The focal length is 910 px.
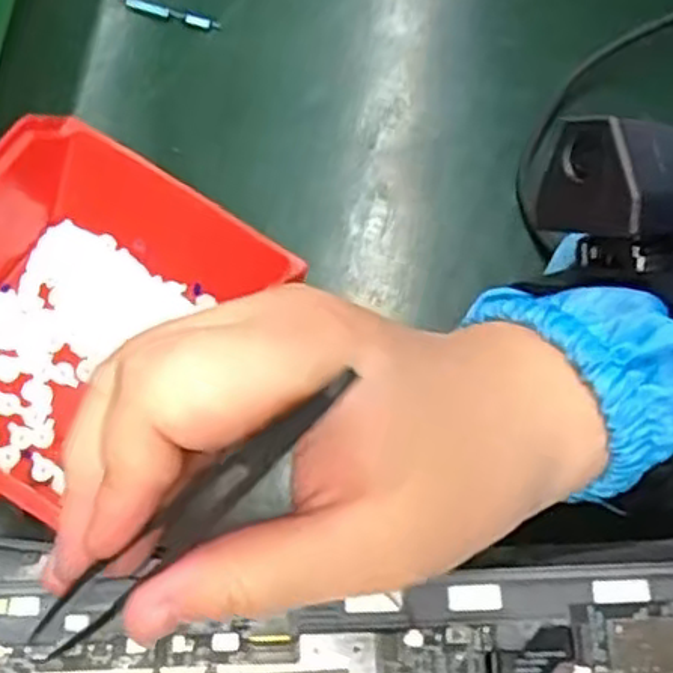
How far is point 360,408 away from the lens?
0.590 feet

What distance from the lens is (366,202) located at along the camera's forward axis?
0.406 metres

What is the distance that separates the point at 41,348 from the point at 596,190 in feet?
0.764

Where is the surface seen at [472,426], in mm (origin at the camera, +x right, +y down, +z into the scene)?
(29, 19, 195)

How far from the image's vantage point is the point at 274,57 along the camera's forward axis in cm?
42.8

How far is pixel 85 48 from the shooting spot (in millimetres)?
420

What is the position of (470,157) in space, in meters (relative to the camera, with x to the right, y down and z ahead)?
(0.060, -0.081, 0.418)

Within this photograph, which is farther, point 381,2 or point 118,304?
point 381,2

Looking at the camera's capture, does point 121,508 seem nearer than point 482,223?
Yes

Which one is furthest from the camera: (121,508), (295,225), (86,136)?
(295,225)

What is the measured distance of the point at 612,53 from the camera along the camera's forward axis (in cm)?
42.1

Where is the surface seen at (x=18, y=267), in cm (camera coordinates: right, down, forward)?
(-13.5, -3.0, 38.3)

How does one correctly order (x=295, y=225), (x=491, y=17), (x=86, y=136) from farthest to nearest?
(x=491, y=17) → (x=295, y=225) → (x=86, y=136)

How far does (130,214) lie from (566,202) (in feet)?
0.644

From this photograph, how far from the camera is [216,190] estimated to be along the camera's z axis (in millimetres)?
400

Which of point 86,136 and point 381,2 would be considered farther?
point 381,2

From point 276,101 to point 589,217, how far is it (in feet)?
0.717

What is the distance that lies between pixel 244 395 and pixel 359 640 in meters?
0.084

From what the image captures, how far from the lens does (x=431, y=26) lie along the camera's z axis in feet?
1.444

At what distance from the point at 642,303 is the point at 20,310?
0.822 feet

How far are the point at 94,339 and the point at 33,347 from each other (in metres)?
0.025

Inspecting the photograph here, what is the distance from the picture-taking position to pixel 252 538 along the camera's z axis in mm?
191

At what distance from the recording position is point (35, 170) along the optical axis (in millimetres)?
381
